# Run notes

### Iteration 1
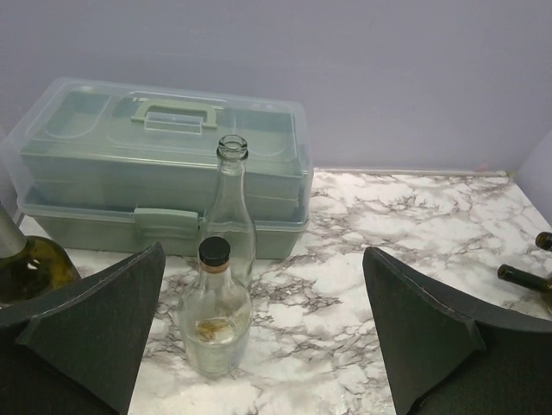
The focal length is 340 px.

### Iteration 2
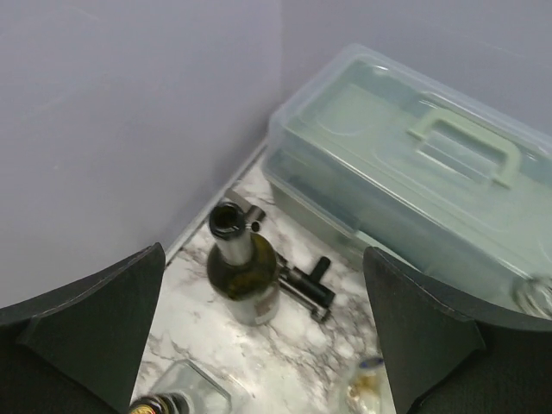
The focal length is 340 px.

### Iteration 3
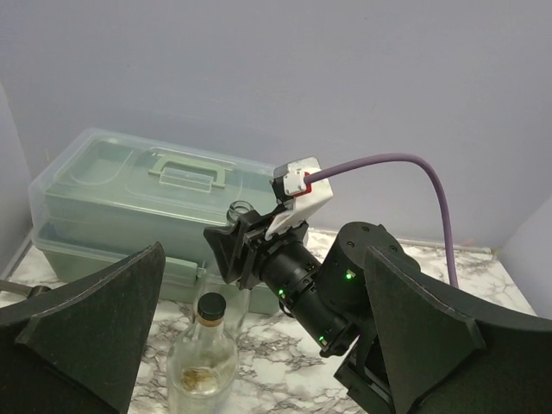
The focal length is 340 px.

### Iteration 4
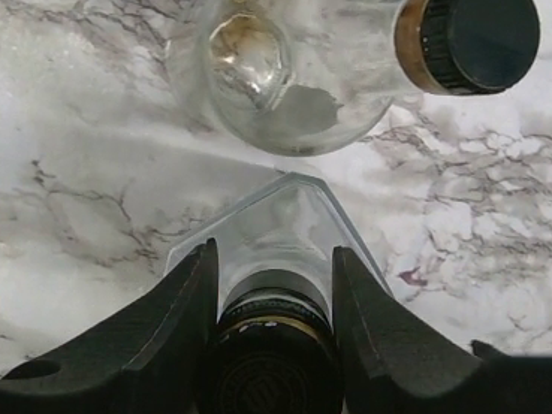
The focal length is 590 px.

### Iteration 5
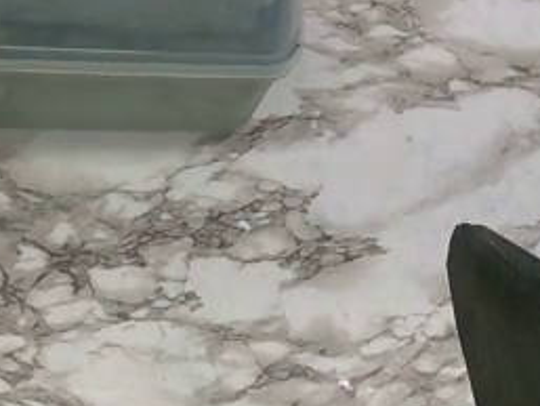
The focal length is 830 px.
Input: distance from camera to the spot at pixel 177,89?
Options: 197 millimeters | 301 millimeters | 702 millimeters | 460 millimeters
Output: 460 millimeters
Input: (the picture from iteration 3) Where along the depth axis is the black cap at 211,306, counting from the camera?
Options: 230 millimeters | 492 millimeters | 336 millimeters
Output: 336 millimeters
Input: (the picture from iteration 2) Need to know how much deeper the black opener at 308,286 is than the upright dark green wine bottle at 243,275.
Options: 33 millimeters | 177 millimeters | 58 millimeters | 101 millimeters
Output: 177 millimeters
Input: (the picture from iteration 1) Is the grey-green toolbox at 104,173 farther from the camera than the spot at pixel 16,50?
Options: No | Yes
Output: No
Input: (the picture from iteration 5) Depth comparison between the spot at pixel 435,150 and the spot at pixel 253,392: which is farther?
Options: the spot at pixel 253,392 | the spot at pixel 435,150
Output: the spot at pixel 435,150
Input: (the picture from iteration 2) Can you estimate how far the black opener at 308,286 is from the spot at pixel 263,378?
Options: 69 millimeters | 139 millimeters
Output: 139 millimeters
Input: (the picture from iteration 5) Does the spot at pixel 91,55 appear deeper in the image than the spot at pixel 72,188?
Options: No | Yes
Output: No
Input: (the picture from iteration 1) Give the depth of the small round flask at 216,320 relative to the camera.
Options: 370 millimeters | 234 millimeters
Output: 370 millimeters
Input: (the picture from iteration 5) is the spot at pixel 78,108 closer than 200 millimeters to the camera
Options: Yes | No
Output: No
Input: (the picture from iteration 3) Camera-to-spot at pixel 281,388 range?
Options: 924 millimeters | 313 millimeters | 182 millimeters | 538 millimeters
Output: 538 millimeters
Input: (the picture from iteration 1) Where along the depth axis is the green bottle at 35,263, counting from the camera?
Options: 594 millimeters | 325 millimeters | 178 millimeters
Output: 325 millimeters
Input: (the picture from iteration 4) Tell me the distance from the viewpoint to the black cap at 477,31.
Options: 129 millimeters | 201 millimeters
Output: 129 millimeters
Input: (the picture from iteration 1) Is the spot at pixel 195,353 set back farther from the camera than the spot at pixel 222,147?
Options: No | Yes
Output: Yes
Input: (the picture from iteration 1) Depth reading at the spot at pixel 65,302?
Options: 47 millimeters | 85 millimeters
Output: 85 millimeters
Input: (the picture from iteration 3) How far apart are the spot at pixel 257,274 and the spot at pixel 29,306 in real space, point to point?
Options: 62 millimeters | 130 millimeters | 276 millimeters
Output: 276 millimeters
